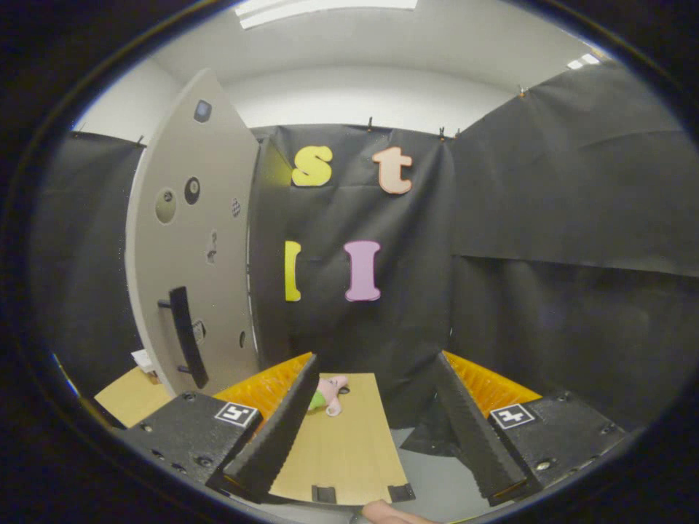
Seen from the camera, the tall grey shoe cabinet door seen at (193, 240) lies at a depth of 13 in.
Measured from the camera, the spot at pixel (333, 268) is 43 in away.
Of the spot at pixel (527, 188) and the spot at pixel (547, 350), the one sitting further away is the spot at pixel (527, 188).
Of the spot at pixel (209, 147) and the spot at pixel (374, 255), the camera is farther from the spot at pixel (374, 255).
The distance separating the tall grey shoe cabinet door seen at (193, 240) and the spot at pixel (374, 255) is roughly 34 in.
